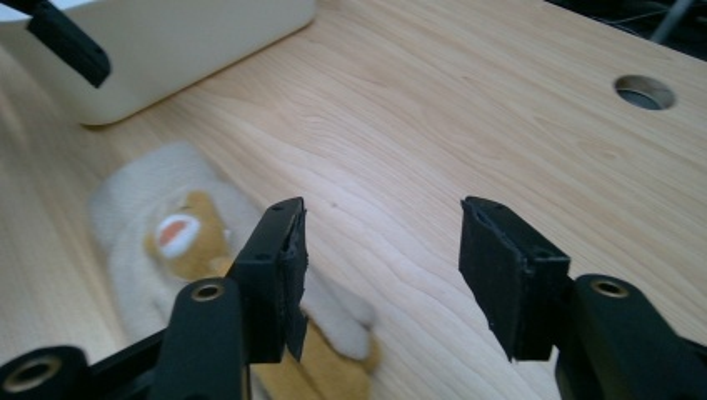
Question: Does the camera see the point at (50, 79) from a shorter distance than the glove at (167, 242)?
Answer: No

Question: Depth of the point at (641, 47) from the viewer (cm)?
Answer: Around 36 cm.

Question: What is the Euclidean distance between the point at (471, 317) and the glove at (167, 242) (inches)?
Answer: My estimate is 6 in.

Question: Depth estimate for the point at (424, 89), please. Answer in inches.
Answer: That's 13 in.

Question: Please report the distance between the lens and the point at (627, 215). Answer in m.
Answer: Close to 0.24 m.

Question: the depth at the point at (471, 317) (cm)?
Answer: Somewhere near 21 cm.

